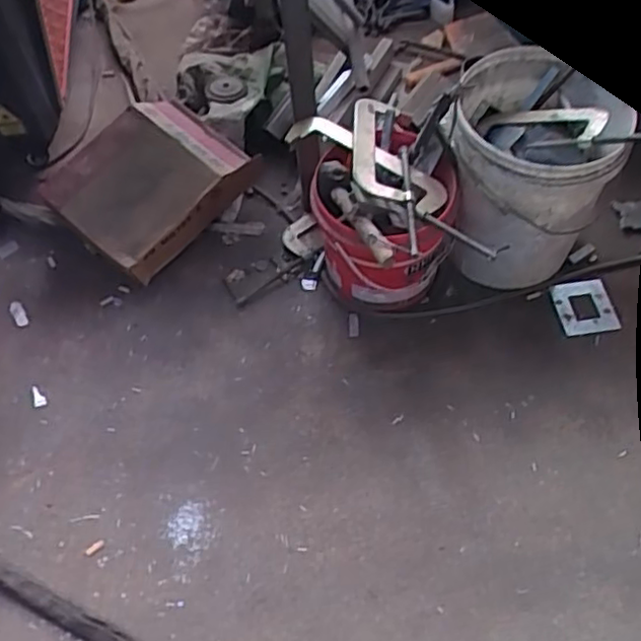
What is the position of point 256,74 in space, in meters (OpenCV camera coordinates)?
(-0.174, -0.666, 1.856)

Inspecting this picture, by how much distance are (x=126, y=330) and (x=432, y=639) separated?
0.870m

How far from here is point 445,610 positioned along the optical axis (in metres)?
1.139

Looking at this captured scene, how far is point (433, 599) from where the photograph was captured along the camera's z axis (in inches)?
45.16

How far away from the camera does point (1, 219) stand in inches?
65.76

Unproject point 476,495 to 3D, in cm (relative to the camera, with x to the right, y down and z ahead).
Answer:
(28.4, 31.9, 124.8)

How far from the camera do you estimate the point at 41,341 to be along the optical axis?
1.510 m

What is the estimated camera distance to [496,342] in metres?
1.474

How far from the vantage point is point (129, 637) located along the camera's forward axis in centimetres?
111.0

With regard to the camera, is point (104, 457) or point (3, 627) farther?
point (104, 457)

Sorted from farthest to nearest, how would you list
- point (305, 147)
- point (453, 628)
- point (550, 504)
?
point (305, 147) > point (550, 504) > point (453, 628)

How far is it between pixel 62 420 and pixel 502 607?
35.56 inches

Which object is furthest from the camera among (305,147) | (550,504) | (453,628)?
(305,147)

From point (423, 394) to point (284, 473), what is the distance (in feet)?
1.058

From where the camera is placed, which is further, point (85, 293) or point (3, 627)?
point (85, 293)

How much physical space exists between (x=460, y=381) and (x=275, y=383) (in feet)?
1.253

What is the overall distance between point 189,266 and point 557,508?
935 millimetres

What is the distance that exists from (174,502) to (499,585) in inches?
23.25

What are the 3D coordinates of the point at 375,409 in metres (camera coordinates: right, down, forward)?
(0.110, 0.176, 1.360)

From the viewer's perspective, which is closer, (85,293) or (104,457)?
(104,457)

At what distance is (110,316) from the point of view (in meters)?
1.533

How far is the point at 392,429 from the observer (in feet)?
4.387

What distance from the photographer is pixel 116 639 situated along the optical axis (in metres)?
1.112
